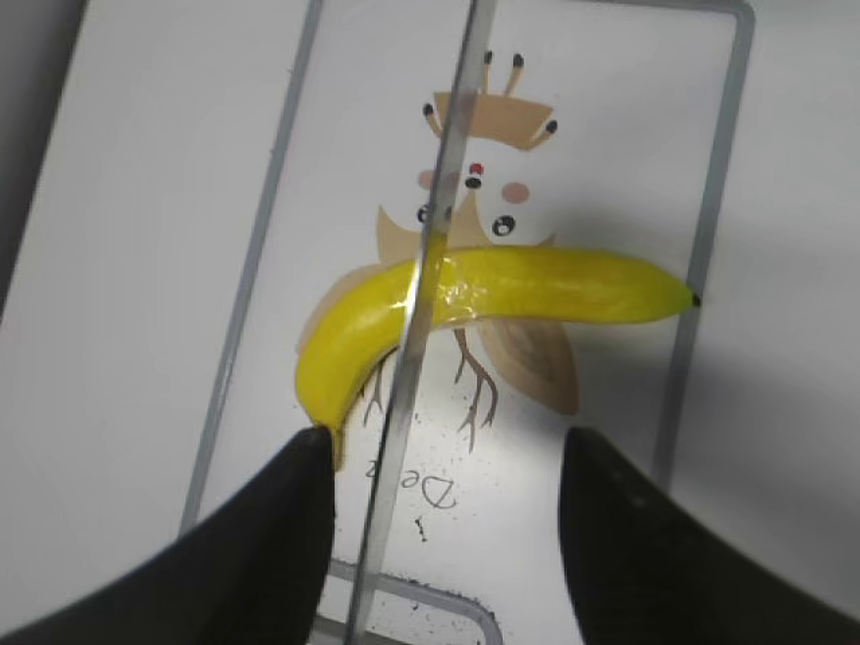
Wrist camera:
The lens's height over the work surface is 30.9 cm.
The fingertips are 19.1 cm off the work surface.
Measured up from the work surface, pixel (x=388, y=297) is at 3.3 cm.
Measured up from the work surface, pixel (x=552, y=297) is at 3.5 cm.
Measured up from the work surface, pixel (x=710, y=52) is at 0.0 cm.
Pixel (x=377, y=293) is 3.2 cm above the work surface.
